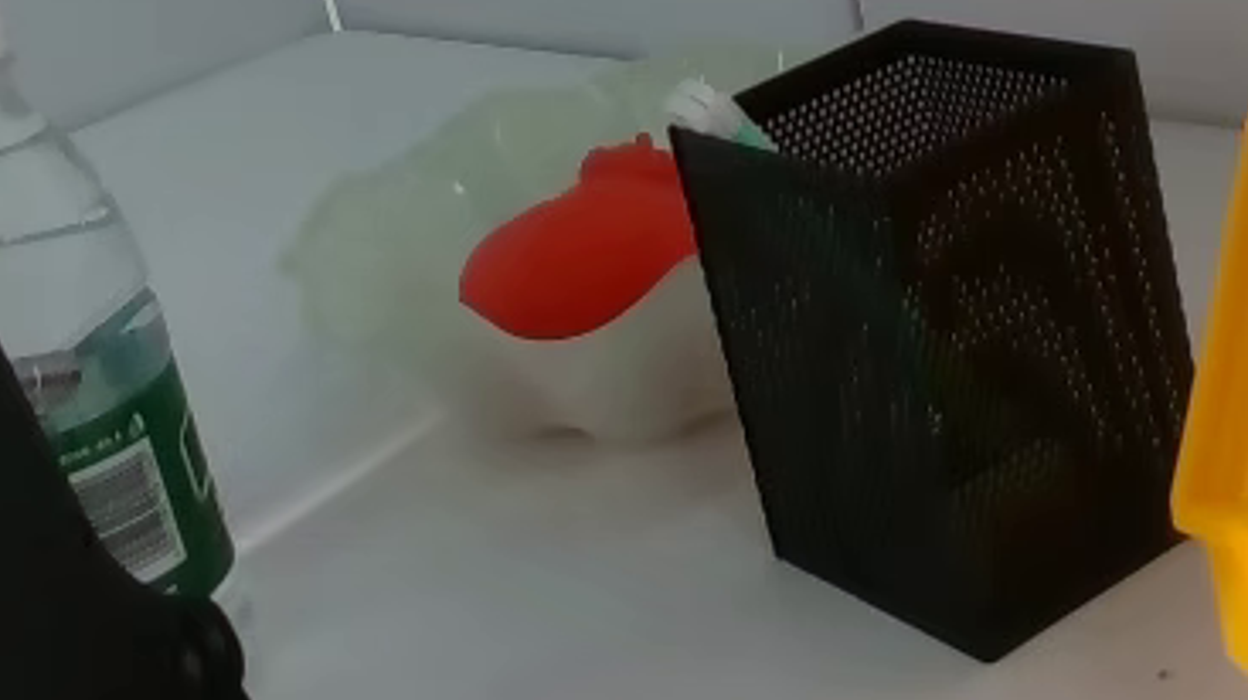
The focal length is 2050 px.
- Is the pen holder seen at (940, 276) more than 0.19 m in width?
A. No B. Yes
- A
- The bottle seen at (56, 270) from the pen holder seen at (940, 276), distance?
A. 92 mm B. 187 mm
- B
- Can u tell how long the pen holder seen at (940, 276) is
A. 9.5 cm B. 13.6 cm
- B
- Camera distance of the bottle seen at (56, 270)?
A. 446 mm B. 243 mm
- A
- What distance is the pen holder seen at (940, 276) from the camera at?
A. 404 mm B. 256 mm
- A
